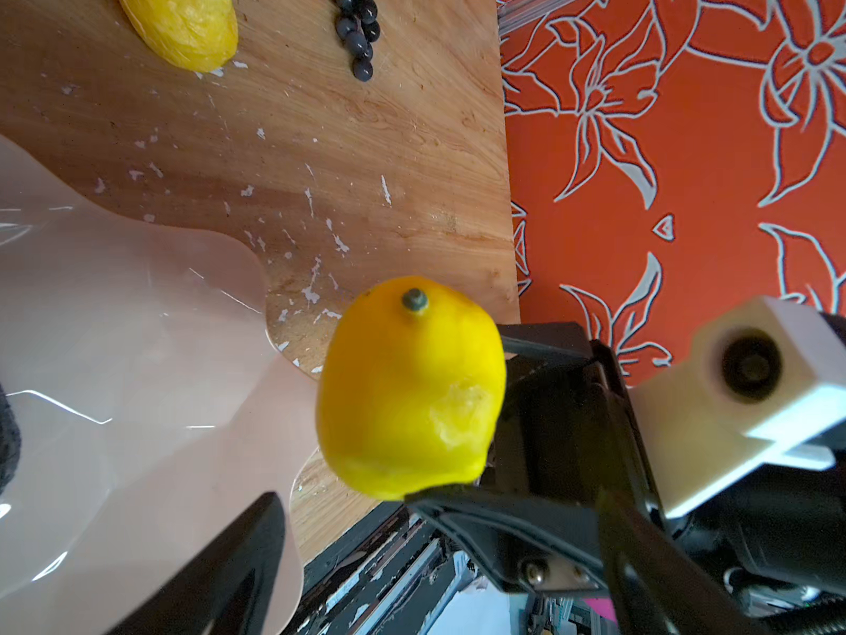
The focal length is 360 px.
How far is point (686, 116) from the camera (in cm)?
60.1
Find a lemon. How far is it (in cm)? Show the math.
Pixel: (410, 391)
Edges: (381, 499), (440, 284)
Size in the image = sqrt((440 - 381)^2 + (499 - 284)^2) = 223 px
True size ≈ 6.4 cm
Depth = focal length * true size / size in the image = 360 * 6.4 / 223 = 10.3 cm
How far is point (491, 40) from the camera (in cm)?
64.7
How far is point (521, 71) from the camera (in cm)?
74.4
